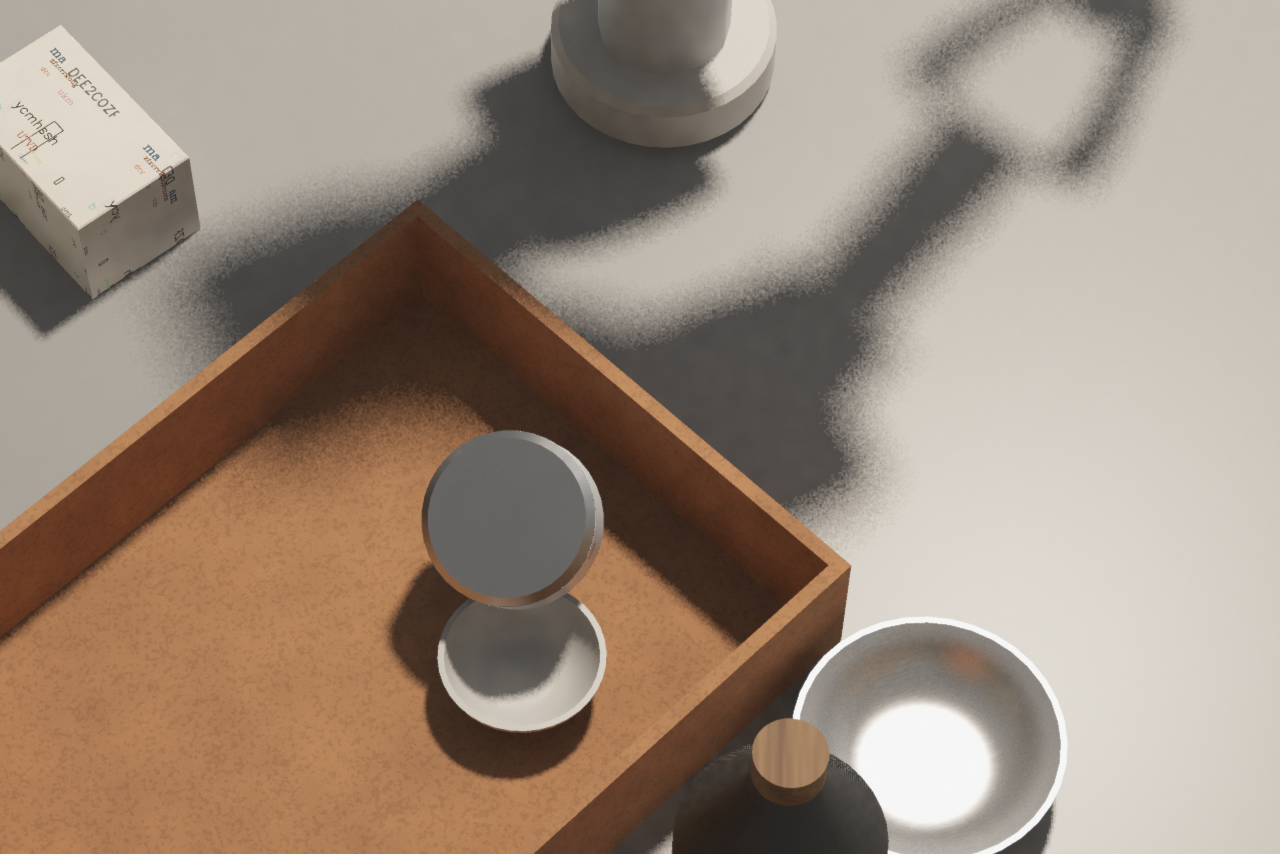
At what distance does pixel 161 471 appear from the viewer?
1.750 meters

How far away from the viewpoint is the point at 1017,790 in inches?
66.58

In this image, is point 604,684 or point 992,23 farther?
point 992,23

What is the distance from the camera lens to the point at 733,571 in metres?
1.760

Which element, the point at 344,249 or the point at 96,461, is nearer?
the point at 96,461

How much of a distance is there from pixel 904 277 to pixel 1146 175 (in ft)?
0.489

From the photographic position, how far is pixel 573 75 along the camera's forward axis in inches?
74.13

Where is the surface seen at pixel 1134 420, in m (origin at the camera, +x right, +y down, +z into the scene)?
(0.254, -0.003, 1.813)

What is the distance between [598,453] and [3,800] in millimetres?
345

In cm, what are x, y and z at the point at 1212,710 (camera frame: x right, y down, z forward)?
(28.1, 13.9, 172.7)

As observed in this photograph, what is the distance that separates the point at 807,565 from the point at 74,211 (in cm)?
41.9

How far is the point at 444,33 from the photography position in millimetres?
1937

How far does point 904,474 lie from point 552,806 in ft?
0.848

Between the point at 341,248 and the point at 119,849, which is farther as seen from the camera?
the point at 341,248

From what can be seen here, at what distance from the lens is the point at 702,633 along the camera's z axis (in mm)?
1741

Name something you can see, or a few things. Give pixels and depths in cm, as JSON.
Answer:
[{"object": "can", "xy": [512, 520], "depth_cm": 168.7}]

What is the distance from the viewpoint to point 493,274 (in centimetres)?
176.4

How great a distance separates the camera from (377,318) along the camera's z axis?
1.821 meters
